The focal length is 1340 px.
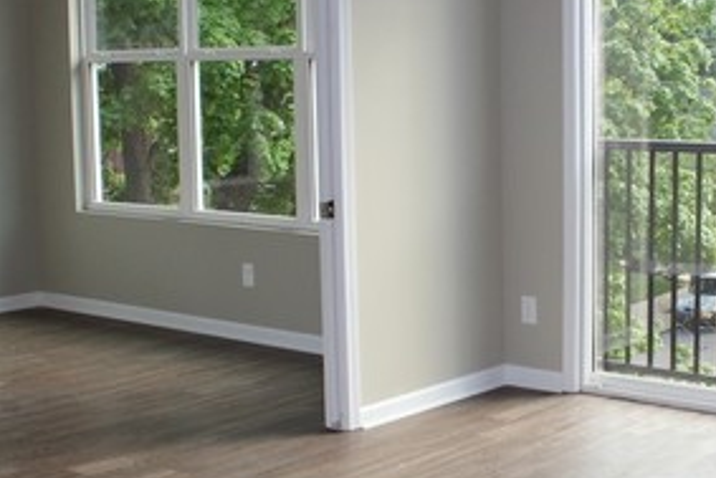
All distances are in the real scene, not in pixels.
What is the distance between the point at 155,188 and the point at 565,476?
3529 mm

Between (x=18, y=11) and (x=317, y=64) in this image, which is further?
(x=18, y=11)

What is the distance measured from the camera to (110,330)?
728 centimetres

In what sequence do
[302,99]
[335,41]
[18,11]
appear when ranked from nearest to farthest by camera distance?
[335,41] → [302,99] → [18,11]

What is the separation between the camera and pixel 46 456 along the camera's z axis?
499 centimetres

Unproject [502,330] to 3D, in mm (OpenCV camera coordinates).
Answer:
(627, 397, 5800)

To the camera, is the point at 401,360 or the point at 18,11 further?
the point at 18,11

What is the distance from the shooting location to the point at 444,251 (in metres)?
5.53

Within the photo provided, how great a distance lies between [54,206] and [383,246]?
124 inches

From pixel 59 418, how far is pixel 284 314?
1478 millimetres

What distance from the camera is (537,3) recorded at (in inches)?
217

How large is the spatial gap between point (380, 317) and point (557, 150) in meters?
1.03

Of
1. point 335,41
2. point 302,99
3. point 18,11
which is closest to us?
point 335,41

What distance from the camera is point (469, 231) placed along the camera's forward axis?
5636 millimetres

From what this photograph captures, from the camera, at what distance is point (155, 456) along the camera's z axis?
16.2 feet

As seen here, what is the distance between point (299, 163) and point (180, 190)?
33.5 inches

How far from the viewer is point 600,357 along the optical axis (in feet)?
18.4

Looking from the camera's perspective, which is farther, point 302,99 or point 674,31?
point 302,99

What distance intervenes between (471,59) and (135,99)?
243 centimetres

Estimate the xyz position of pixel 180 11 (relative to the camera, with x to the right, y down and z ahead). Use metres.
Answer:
(-0.89, -1.16, 7.01)

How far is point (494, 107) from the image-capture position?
5689 millimetres

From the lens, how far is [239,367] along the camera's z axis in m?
6.30

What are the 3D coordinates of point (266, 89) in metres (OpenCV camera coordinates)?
(-0.44, -0.74, 6.72)
